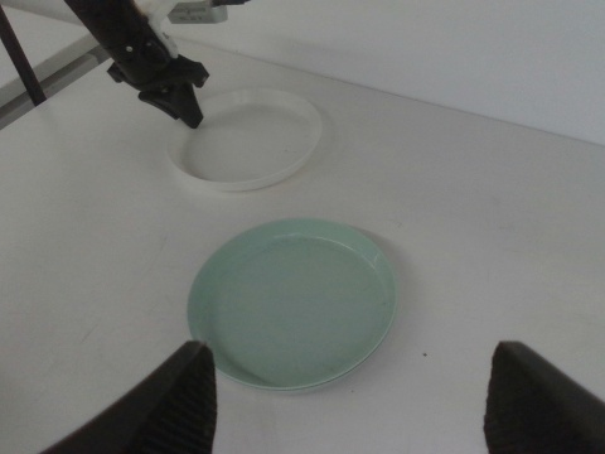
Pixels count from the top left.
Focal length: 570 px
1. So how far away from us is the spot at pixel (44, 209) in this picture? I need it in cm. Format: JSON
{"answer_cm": 64.4}
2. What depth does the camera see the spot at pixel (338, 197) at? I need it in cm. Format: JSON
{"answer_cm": 60.2}
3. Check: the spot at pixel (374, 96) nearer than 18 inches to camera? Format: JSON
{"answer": false}
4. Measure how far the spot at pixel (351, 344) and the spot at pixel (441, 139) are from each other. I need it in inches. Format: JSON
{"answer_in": 11.4}
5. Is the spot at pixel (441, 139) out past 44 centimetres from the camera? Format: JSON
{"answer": true}
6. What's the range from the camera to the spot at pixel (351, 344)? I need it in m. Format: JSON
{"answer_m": 0.471}
